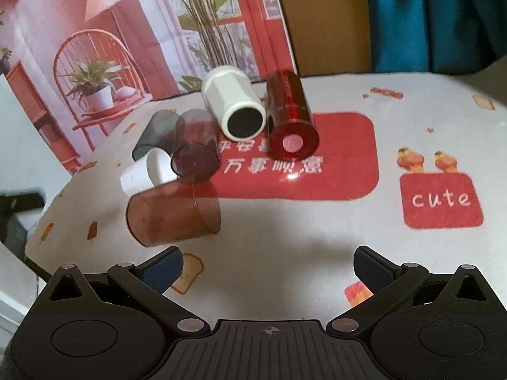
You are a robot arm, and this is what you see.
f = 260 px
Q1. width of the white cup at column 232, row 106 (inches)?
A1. That'd be about 2.7 in.

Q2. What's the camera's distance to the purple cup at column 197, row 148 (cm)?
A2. Close to 31.1 cm.

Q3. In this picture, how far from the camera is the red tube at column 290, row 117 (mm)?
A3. Looks like 298 mm.

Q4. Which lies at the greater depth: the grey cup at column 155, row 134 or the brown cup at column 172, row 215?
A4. It would be the grey cup.

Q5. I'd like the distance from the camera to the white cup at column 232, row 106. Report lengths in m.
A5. It's about 0.337 m away.

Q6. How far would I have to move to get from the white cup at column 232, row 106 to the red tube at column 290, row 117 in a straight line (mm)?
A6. My estimate is 87 mm.

